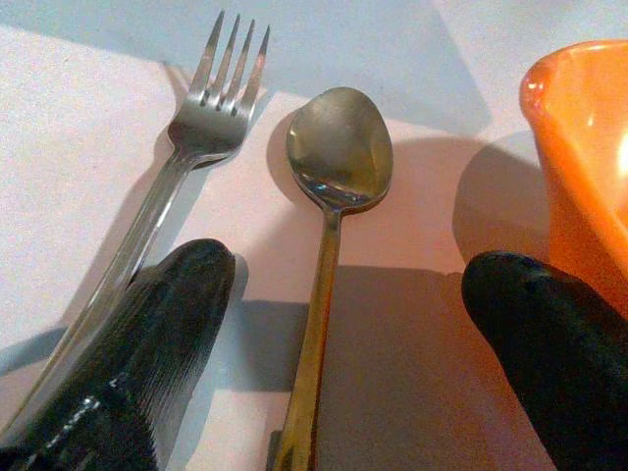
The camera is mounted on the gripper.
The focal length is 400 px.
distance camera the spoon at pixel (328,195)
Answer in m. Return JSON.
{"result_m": 0.123}

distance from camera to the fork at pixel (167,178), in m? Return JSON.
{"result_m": 0.113}

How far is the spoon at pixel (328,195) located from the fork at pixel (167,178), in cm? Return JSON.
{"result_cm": 4.8}

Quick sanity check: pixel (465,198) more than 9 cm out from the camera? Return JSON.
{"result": true}

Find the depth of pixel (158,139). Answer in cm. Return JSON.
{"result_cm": 12.4}

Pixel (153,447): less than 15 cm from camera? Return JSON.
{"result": true}

